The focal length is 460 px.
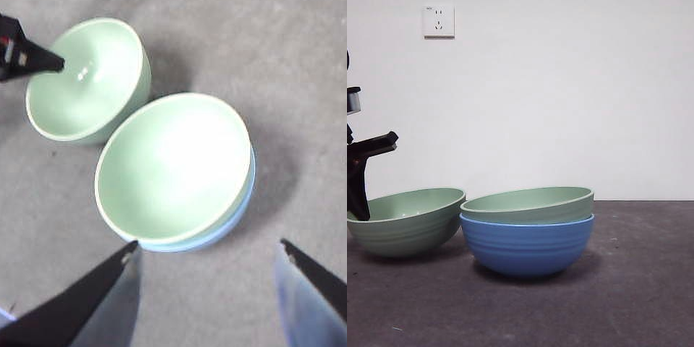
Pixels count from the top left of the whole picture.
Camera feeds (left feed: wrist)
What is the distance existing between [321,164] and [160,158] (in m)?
0.146

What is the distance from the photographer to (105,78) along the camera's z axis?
0.501 meters

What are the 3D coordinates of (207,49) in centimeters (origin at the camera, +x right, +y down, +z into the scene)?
(3.8, -13.7, 50.3)

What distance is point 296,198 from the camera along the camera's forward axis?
0.399 meters

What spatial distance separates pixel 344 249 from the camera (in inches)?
14.53

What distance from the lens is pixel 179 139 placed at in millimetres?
417

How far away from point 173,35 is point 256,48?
102 mm

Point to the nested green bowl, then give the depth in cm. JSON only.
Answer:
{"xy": [173, 165], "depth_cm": 42.2}

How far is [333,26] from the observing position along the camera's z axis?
46.8 cm

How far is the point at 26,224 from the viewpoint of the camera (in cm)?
47.0

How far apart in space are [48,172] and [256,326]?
0.264 meters

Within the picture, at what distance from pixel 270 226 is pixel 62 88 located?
258mm

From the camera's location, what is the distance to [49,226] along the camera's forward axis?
0.461m

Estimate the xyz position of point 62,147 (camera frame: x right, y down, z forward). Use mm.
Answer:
(-117, -28, 500)

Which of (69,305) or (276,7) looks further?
(276,7)

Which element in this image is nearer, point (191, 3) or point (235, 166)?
point (235, 166)

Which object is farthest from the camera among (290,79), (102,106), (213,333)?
(102,106)

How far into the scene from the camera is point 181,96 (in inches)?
15.45
